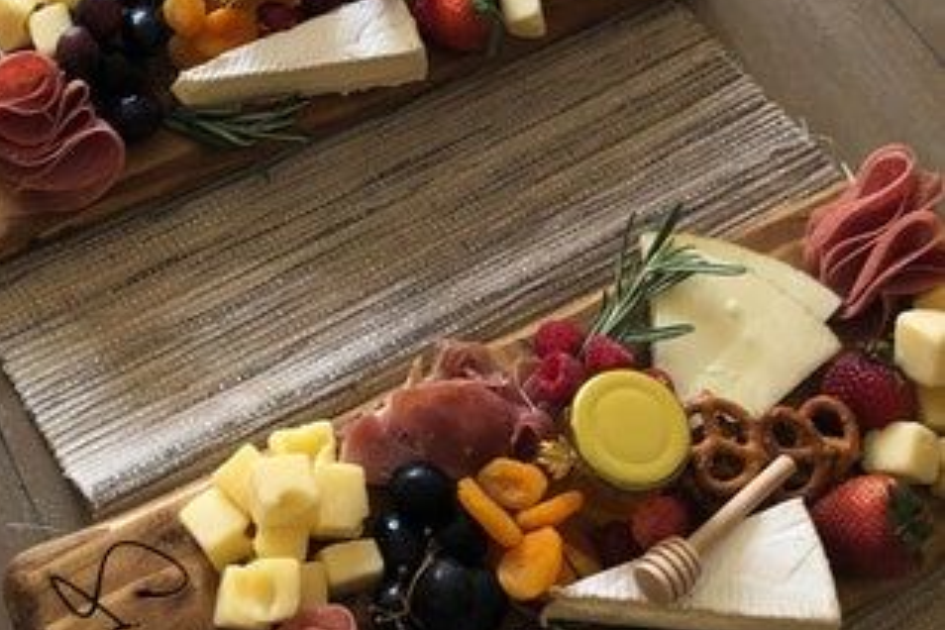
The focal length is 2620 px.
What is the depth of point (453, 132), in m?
1.10
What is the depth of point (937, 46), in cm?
115.4
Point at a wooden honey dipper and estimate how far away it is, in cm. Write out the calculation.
Location: (687, 551)
Endpoints: (643, 592), (791, 462)
Span in pixels = sqrt((791 - 643)**2 + (592 - 462)**2) = 197 px
Physical span ~ 7.2 cm
Distance from the camera = focal length * physical span / span in pixels = 2620 * 7.2 / 197 = 95.8 cm
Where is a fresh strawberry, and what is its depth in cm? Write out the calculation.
Location: (872, 527)
Endpoints: (812, 512), (928, 536)
Span in pixels = sqrt((928 - 812)**2 + (536 - 512)**2) = 118 px
Physical span ~ 4.4 cm
Distance from the camera = focal length * physical span / span in pixels = 2620 * 4.4 / 118 = 97.7 cm
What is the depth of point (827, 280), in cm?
105.0
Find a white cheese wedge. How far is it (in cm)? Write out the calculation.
Location: (729, 586)
Endpoints: (545, 613), (830, 572)
Span in pixels = sqrt((830 - 545)**2 + (613 - 572)**2) = 288 px
Physical span ~ 10.6 cm
Distance from the camera = focal length * physical span / span in pixels = 2620 * 10.6 / 288 = 96.4 cm
